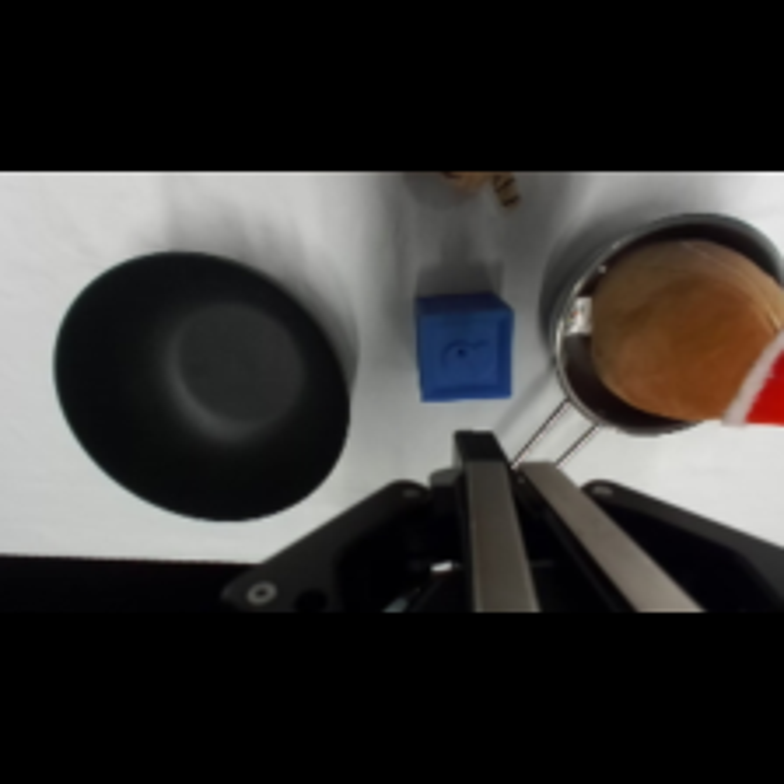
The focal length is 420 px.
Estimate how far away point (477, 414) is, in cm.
32.6
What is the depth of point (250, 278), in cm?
26.0
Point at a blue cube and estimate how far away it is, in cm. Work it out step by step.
Location: (463, 344)
Endpoints: (418, 348), (509, 348)
Size in the image = 509 - 418 = 91 px
Physical size ≈ 5.5 cm
Distance = focal length · physical size / size in the image = 420 · 5.5 / 91 = 25.4 cm
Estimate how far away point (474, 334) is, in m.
0.252
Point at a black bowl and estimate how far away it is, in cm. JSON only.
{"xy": [194, 383], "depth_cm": 31.6}
